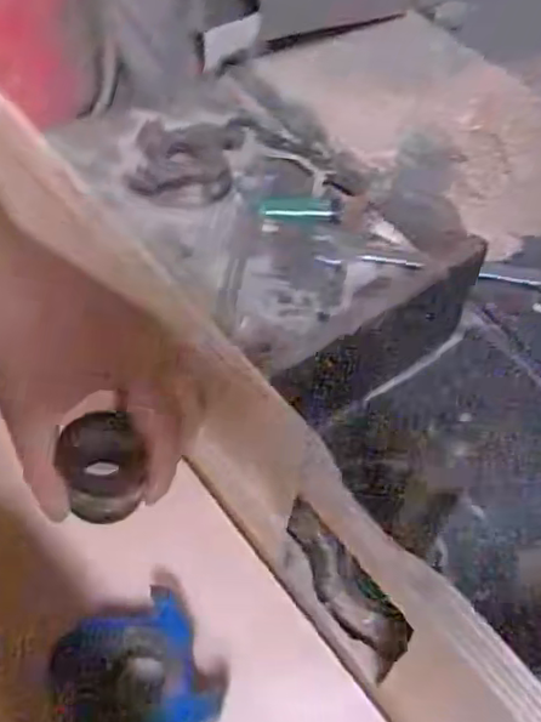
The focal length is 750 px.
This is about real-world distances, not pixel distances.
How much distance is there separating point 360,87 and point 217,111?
15.9 centimetres

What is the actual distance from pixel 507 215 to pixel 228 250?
255 millimetres

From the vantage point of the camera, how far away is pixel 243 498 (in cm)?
43.7

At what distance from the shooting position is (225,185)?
2.242 ft

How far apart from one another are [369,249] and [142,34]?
1.45m

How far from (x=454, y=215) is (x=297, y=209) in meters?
0.14

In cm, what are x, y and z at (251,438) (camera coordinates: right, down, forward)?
(-1.0, 4.2, 40.2)

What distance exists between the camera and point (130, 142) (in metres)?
0.70

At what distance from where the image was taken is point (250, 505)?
0.44m

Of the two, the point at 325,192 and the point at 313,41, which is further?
the point at 313,41

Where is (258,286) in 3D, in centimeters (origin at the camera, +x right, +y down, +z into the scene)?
(-1.0, -6.1, 61.9)

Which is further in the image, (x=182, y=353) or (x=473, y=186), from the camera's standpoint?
(x=473, y=186)

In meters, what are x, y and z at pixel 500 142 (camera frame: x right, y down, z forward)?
(0.222, -0.211, 0.728)

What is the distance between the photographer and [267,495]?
1.403 ft

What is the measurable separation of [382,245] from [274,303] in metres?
0.11

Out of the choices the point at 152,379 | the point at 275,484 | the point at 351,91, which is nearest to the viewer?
the point at 152,379

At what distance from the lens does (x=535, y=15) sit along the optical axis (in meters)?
0.91

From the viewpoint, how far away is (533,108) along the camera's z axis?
0.76m

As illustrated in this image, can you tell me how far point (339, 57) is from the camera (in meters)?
0.81

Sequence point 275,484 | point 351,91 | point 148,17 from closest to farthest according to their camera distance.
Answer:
1. point 275,484
2. point 351,91
3. point 148,17

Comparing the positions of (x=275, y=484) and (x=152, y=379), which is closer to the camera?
(x=152, y=379)

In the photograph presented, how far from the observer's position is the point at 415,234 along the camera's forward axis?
660 millimetres

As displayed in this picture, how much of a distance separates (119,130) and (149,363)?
0.41 meters
